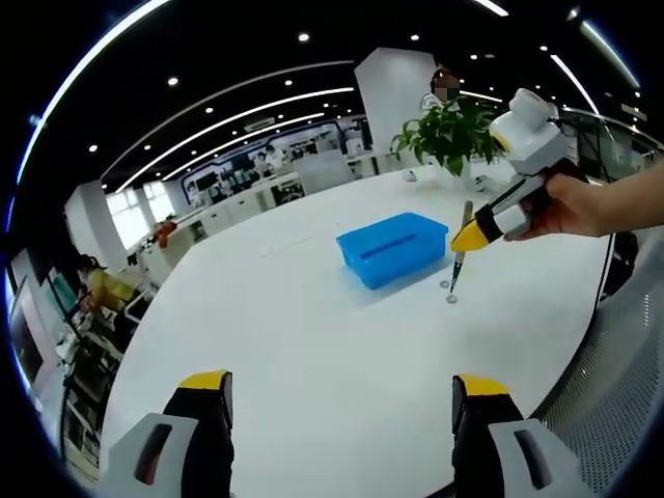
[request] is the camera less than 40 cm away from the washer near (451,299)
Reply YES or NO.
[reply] YES
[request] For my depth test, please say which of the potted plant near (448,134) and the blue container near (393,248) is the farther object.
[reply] My answer is the potted plant.
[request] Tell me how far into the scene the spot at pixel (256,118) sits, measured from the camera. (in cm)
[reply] The depth is 405.9 cm.
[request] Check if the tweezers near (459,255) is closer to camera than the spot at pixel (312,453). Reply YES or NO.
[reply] NO
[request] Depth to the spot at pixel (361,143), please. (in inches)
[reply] 127.2 in or so.
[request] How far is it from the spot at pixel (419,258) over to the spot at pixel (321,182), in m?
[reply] Close to 1.520 m.
